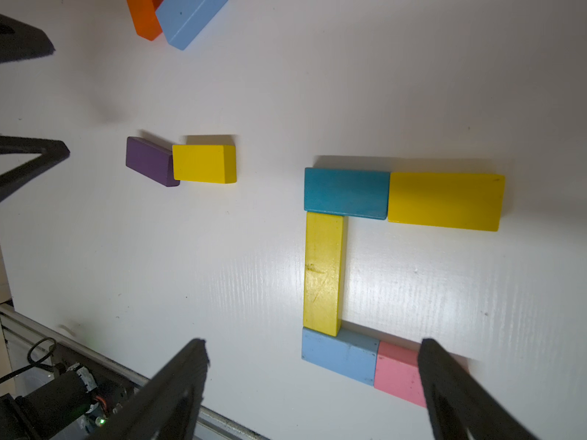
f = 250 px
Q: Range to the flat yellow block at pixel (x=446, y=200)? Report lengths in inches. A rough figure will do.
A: I'd say 6 in.
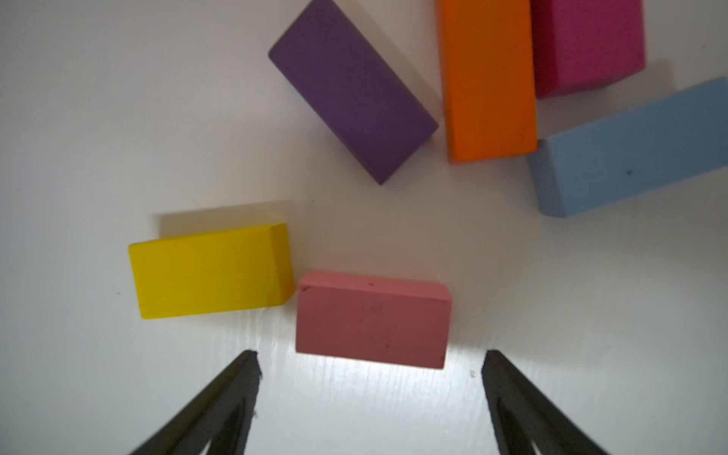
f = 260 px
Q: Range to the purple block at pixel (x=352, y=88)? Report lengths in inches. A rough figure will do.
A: I'd say 4 in.
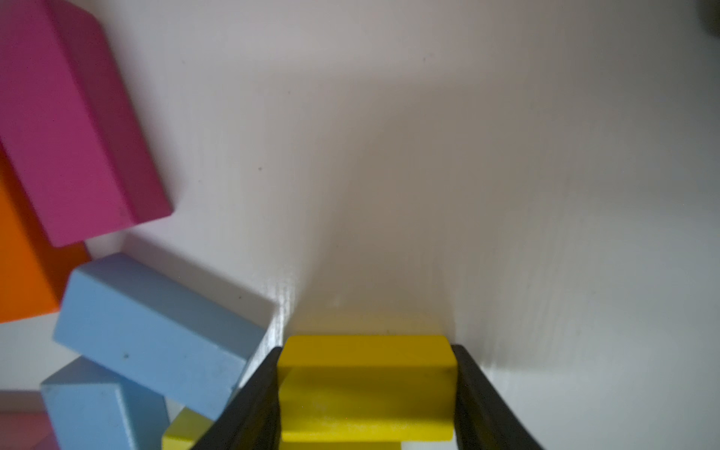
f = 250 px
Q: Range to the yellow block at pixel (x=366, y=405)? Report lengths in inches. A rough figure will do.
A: I'd say 3 in.
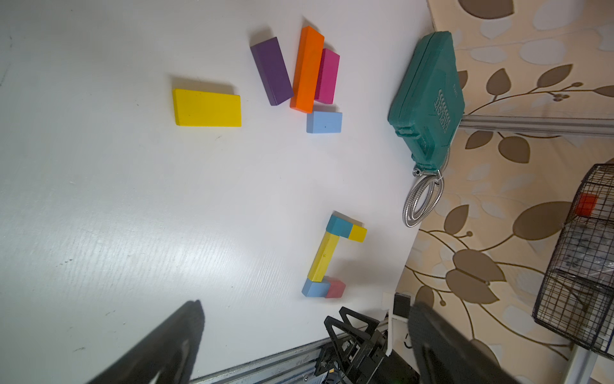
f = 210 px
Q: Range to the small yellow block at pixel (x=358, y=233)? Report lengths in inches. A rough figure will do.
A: I'd say 17 in.
